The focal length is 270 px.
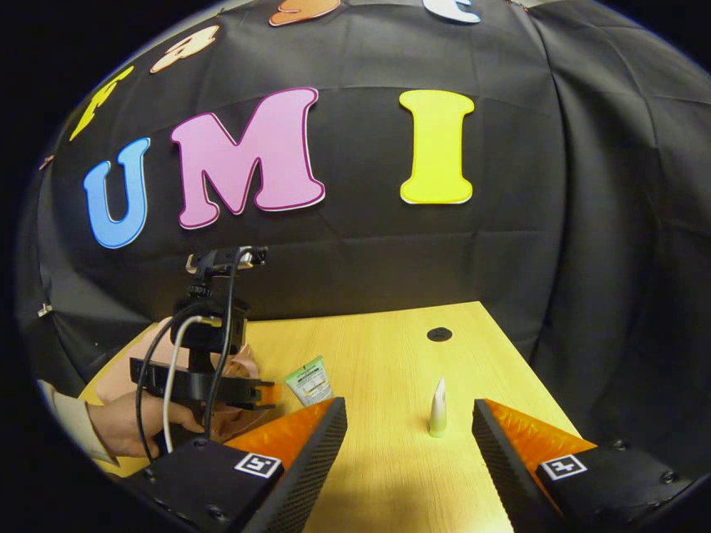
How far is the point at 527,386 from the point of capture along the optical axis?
1.075 feet

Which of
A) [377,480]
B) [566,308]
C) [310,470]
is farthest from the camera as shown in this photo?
[566,308]

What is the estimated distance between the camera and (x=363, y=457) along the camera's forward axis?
26.9cm

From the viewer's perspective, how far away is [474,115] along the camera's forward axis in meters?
0.480

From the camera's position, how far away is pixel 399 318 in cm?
64.7

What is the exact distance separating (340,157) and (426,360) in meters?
0.492

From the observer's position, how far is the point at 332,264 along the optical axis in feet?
2.027

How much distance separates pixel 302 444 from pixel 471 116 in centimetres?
67.4

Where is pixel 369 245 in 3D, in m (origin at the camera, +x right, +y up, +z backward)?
(0.030, 0.053, -0.599)

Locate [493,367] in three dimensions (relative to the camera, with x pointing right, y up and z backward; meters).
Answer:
(0.240, -0.203, -0.399)

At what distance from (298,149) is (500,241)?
0.527 metres

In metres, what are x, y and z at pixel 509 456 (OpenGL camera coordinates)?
(0.054, -0.081, -0.064)

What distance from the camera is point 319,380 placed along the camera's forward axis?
293 millimetres

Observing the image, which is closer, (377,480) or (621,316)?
(377,480)

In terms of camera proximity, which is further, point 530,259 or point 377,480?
point 530,259

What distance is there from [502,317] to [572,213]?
0.392m

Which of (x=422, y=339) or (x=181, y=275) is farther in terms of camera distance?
(x=181, y=275)

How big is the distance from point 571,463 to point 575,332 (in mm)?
732

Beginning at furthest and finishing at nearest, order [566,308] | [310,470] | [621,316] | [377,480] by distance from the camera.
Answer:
[566,308] > [621,316] > [377,480] > [310,470]

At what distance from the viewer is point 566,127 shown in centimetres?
45.8

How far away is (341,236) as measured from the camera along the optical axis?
0.588 m

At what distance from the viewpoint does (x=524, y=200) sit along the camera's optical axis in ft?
1.796

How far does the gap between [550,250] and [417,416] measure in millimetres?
597
